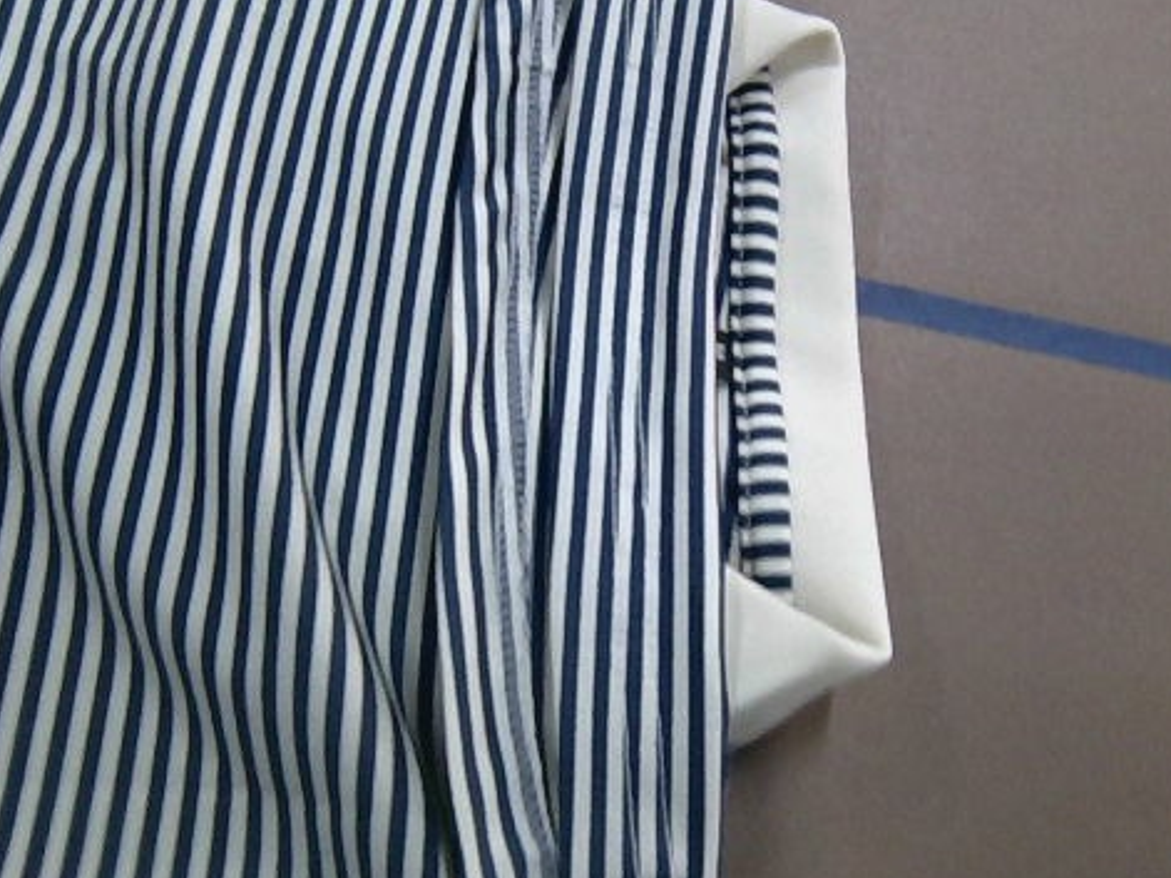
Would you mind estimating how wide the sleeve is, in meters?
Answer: Approximately 0.034 m.
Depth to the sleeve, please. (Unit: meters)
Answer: Approximately 0.236 m.
